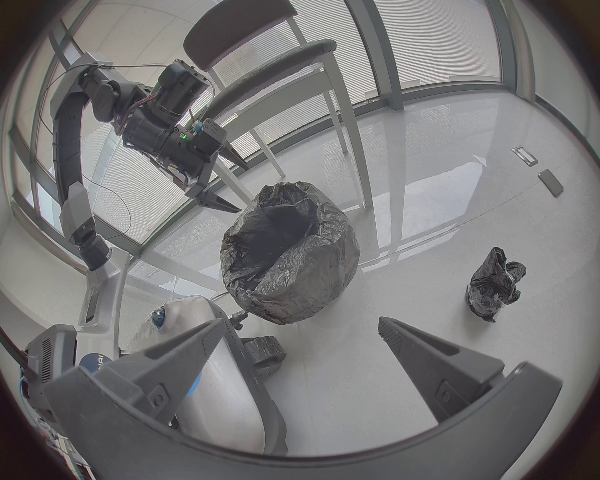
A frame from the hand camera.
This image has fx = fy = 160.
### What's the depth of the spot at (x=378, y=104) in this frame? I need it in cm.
Somewhere near 74cm.

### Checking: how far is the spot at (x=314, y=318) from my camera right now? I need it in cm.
Looks like 39cm.

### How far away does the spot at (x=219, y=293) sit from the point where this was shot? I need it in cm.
It's roughly 59cm from the lens.

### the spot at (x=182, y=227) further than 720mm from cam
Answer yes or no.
yes

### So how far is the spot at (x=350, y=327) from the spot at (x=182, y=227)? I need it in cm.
Around 136cm, point to point.

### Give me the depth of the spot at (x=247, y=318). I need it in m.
Close to 0.48m.

